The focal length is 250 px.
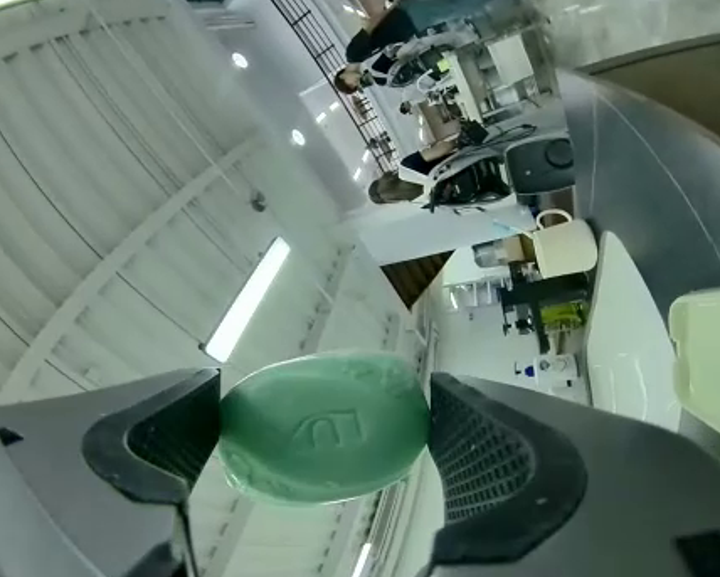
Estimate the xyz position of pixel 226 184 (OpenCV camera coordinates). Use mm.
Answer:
(-1208, -934, 1978)

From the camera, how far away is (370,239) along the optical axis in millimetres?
3600

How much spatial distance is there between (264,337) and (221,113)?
2283 mm

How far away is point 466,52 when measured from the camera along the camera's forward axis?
1.320 m

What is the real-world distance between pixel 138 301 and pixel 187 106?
1811mm

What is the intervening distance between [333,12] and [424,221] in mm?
6155

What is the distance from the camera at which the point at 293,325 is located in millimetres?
2541

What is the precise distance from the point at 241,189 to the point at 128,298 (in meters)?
1.404

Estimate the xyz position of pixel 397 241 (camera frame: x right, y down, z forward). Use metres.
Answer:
(0.533, -0.645, 3.499)

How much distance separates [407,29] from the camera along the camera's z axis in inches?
52.22

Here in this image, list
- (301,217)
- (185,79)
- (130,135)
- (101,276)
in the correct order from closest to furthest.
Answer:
1. (101,276)
2. (130,135)
3. (185,79)
4. (301,217)

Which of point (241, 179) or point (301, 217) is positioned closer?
point (241, 179)

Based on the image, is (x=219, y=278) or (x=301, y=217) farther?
(x=301, y=217)

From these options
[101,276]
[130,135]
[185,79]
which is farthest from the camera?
[185,79]

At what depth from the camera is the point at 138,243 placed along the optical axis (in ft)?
3.966

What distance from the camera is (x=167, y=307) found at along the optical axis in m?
1.482

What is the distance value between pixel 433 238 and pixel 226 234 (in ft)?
8.271

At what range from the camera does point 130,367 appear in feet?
4.009

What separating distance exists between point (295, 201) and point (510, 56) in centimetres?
247.9

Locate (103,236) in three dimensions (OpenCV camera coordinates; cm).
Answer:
(-161.3, -27.5, 111.1)

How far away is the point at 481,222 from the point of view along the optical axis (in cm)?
300.4

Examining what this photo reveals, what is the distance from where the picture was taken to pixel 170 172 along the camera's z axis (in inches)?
59.87

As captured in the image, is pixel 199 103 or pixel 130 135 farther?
pixel 199 103
